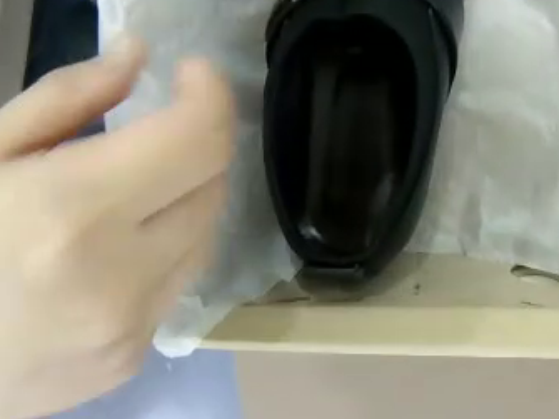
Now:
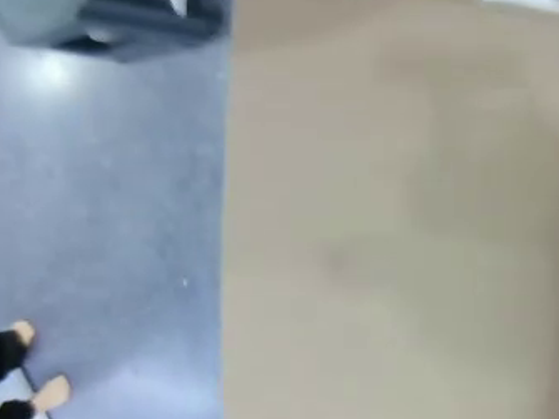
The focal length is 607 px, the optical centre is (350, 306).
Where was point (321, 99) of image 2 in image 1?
[334, 366]
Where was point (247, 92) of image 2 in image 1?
[256, 363]
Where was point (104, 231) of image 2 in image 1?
hidden
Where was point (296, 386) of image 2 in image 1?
out of view
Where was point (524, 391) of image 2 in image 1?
out of view
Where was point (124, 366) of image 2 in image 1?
out of view
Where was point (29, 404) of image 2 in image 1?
out of view
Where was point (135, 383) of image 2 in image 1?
out of view
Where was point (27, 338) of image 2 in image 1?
out of view
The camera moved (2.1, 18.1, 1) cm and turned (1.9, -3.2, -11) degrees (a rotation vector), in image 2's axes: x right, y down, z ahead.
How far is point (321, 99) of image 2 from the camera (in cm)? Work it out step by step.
In image 1: (334, 366)
Lens distortion: too large to triangulate
Depth ~ 36.9 cm
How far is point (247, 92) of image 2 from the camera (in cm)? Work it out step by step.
In image 1: (256, 363)
Lens distortion: too large to triangulate
Depth ~ 37.9 cm
